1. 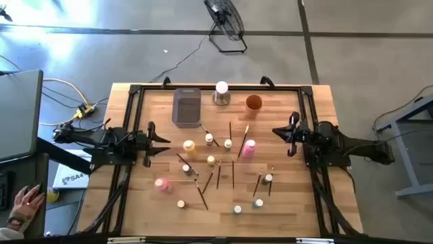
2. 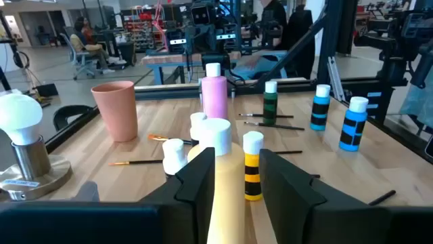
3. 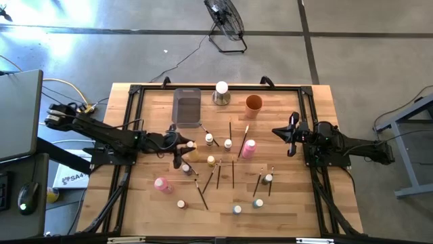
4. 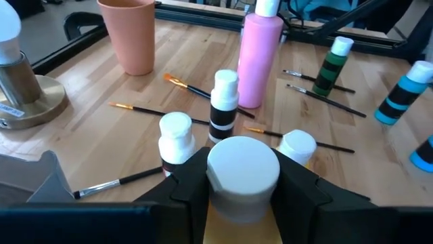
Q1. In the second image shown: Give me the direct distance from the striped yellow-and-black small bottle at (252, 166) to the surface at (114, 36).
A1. Approximately 540.3 centimeters

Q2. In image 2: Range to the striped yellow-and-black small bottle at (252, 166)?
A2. Approximately 28.8 centimeters

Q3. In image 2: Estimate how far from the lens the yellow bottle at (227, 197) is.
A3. Approximately 17.7 centimeters

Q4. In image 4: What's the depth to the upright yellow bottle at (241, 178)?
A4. Approximately 7.6 centimeters

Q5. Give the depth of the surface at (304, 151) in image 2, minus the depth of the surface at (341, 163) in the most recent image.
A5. 12.9 centimeters

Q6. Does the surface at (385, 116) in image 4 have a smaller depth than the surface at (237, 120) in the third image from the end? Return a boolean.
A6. True

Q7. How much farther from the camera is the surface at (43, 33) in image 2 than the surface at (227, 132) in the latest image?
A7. 425.1 centimeters

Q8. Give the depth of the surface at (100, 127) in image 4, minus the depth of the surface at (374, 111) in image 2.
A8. -44.6 centimeters

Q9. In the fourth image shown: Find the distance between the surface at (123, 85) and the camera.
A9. Approximately 38.4 centimeters

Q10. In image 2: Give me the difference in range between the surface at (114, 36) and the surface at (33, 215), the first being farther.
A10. Approximately 473.0 centimeters

